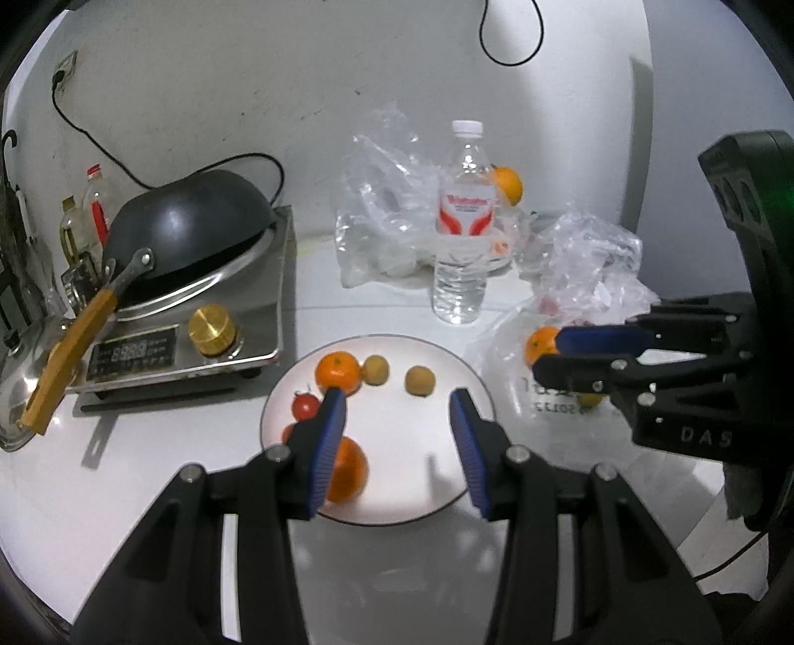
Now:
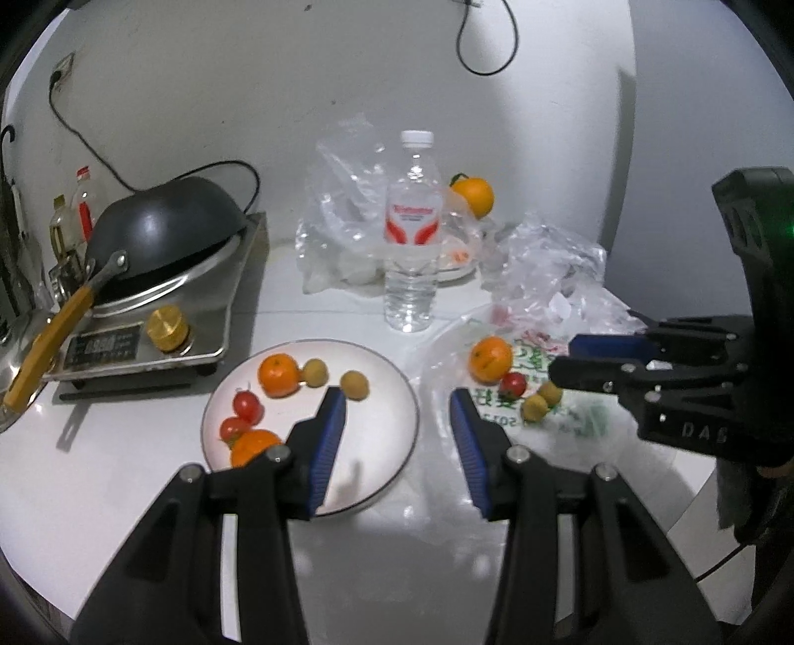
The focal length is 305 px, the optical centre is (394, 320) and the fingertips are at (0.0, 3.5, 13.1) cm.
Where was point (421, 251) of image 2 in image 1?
[475, 242]
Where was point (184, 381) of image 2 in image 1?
[227, 385]
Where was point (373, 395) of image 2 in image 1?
[438, 390]
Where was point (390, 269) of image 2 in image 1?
[444, 261]
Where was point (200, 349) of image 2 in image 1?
[250, 351]
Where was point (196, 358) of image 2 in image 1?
[247, 361]
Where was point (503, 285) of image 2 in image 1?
[550, 275]
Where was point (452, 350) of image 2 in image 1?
[515, 341]
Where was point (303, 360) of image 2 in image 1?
[363, 358]
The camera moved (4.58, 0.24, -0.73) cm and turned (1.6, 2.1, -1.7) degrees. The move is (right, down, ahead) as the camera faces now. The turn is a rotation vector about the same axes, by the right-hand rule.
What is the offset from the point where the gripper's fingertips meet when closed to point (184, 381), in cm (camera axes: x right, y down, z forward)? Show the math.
Same point in image 1: (227, 385)
Lens distortion: too large to triangulate
Estimated depth ≈ 26.5 cm
Right of the camera ≈ -22.5 cm
Down from the camera ≈ 6.5 cm
Offset = (right, down, depth) − fingertips = (-22.5, 6.5, 26.5) − (0.0, 3.5, 13.1) = (-22.5, 3.0, 13.4) cm
Between the fingers? no
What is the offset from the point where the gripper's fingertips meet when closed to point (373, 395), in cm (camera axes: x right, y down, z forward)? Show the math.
Same point in image 1: (438, 390)
Lens distortion: small
Without the rotation = (438, 390) rotated by (-1.6, -2.1, 1.7) degrees = (425, 400)
Shift in x = 425 − 373 = 52 px
Pixels from centre = 425 − 394 = 31 px
Depth = (focal length × move right − pixels from centre × move ahead) ÷ shift = (305 × 4.58 − 31 × (-0.73)) ÷ 52 = (1396.9 − (-22.63)) ÷ 52 = 1419.53 ÷ 52 = 27.3 cm
Right of the camera ≈ -1.9 cm
Down from the camera ≈ 6.9 cm
Offset = (right, down, depth) − fingertips = (-1.9, 6.9, 27.3) − (0.0, 3.5, 13.1) = (-1.9, 3.4, 14.2) cm
Between the fingers? no
